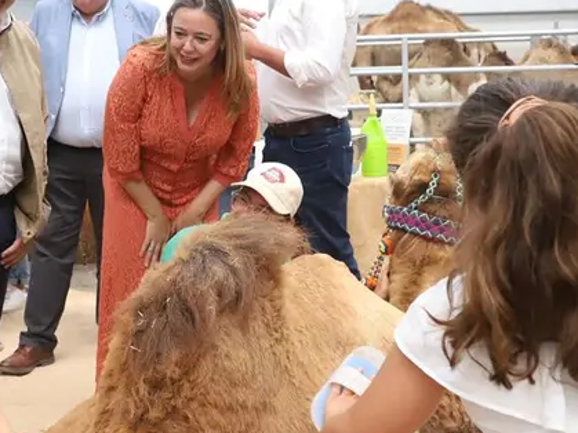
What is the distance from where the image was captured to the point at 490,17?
62.1 ft

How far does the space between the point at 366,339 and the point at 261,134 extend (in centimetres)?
281

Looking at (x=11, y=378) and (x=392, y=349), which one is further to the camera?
(x=11, y=378)

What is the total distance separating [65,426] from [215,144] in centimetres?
175

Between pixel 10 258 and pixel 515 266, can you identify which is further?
pixel 10 258

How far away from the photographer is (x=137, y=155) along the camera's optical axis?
3.35 metres

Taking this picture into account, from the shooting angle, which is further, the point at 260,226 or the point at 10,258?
the point at 10,258

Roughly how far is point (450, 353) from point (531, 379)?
0.39 feet

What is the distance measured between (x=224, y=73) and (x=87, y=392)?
215cm

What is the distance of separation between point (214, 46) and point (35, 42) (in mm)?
639

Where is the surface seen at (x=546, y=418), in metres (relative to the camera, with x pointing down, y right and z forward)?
(0.29, 0.37, 1.50)

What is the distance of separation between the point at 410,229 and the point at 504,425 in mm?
2027

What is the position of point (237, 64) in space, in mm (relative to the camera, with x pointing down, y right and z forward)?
(-509, -171, 3258)

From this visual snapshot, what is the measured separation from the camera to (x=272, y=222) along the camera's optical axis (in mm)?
1936

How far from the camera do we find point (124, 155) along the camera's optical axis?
10.9 ft

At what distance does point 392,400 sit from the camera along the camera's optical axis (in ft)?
5.14

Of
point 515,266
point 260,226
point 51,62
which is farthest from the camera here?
point 51,62

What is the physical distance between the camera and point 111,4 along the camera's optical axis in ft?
14.7

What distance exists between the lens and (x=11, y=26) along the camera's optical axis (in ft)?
10.5

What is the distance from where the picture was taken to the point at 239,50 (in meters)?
3.25

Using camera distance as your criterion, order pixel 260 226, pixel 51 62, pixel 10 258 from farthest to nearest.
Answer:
pixel 51 62 > pixel 10 258 > pixel 260 226

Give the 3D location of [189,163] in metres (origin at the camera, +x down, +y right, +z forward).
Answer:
(-0.19, -0.35, 3.43)

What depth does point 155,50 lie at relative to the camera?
329 centimetres
